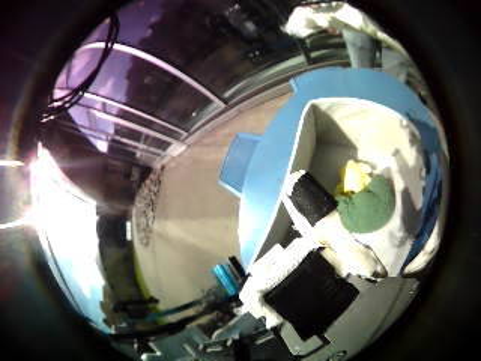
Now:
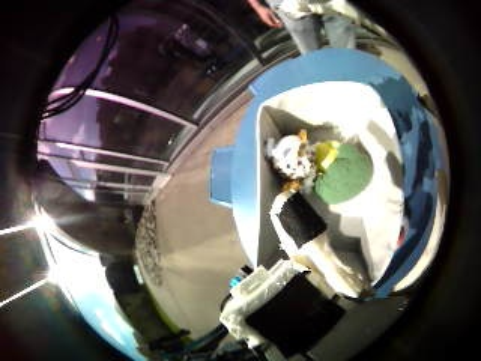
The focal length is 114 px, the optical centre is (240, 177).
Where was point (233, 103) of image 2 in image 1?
[268, 92]
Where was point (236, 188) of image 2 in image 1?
[250, 178]
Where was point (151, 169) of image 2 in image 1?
[168, 135]
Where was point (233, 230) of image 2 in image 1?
[233, 217]
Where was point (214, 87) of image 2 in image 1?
[252, 72]
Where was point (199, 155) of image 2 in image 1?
[219, 134]
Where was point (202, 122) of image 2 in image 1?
[231, 103]
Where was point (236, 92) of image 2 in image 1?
[274, 82]
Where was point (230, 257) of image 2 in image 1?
[220, 242]
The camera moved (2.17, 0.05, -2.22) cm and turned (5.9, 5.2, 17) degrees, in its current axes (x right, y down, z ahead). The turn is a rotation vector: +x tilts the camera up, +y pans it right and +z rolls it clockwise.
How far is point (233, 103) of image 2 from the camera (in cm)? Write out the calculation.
Match in image 1: (268, 92)
Lens distortion: too large to triangulate
Estimated depth ≈ 134.6 cm
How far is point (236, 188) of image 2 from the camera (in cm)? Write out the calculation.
Match in image 1: (250, 178)
Lens distortion: small
Without the rotation = (250, 178) rotated by (-5.9, -5.2, -17) degrees = (241, 188)
Parallax in x = 241 − 236 = 5 px, too small to triangulate
Estimated depth ≈ 41.7 cm
